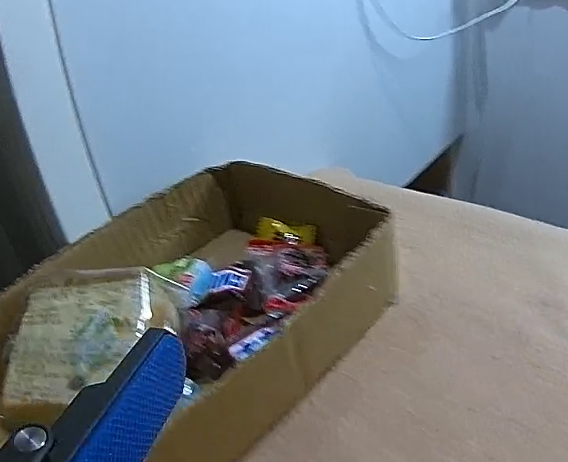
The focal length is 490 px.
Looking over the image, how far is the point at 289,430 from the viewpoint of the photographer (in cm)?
24.6

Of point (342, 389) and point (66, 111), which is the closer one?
point (342, 389)

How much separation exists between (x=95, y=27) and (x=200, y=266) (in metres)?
0.173

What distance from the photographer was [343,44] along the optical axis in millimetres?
496

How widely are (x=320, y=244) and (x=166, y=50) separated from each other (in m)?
0.183

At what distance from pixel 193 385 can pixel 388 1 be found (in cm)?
47.8

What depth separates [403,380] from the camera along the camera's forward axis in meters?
0.260

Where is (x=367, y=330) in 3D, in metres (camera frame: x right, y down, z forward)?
(0.050, 0.061, 0.296)

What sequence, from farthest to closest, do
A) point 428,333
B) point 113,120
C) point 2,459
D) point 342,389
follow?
1. point 113,120
2. point 428,333
3. point 342,389
4. point 2,459

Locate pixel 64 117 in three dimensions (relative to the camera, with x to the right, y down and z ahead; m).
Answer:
(-0.145, -0.069, 0.292)

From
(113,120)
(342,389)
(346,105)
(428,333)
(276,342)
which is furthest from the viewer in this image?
(346,105)

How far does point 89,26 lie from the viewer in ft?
0.947

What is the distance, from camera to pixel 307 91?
0.478 metres

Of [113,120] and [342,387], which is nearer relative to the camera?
[342,387]

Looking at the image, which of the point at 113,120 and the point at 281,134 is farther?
the point at 281,134

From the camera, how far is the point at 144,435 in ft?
0.309

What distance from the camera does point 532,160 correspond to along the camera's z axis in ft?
2.405

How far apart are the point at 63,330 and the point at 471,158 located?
74.9 cm

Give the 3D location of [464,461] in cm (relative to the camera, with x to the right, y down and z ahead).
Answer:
(8.2, 11.4, 20.8)

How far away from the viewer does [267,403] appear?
235mm

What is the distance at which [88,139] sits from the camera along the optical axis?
316mm

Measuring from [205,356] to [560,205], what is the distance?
698mm

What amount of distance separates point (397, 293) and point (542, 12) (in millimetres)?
549
